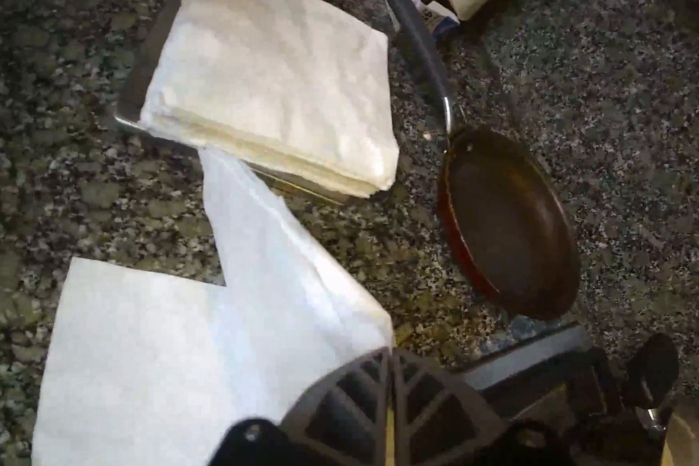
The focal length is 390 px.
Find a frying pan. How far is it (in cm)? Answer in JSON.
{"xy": [502, 212], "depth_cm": 42.6}
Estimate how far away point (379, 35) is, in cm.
35.4
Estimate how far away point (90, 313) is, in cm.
18.8
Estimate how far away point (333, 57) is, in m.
0.307
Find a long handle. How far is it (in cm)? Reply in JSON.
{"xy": [409, 19], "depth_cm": 36.2}
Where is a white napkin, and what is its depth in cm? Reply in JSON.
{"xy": [266, 74], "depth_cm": 25.9}
